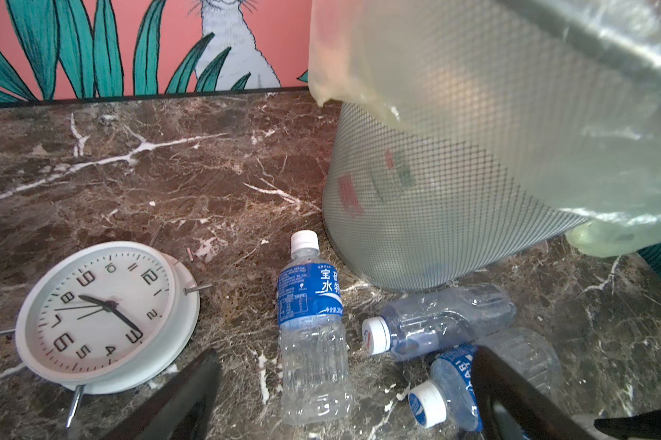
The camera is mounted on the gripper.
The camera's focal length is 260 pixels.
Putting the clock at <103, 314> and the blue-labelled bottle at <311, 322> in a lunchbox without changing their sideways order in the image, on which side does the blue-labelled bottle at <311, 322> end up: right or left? Right
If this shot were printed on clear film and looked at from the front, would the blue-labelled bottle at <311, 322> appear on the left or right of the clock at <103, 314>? Right
